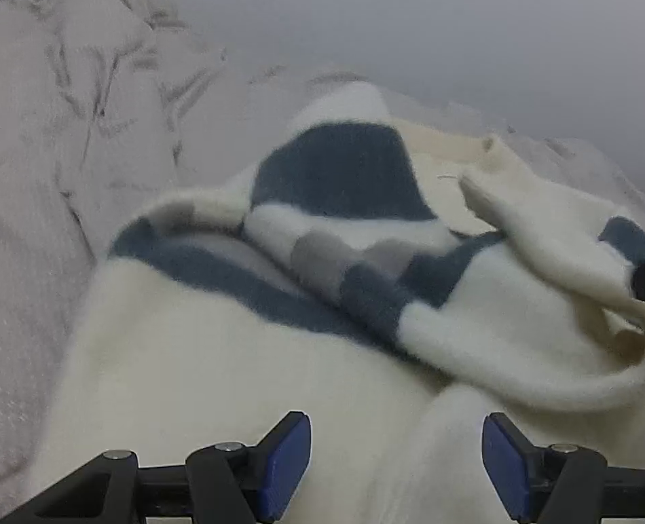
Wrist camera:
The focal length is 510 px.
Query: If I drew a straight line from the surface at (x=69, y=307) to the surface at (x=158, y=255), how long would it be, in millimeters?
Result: 56 mm.
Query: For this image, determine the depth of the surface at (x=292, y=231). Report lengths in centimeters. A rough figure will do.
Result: 27 cm.
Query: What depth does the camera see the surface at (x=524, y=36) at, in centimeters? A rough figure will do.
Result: 102 cm.
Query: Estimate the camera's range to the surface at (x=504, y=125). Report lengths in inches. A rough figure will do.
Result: 28 in.
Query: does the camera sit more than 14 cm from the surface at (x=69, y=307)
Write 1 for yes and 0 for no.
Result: 1
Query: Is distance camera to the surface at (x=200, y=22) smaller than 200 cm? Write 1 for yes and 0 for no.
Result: 1
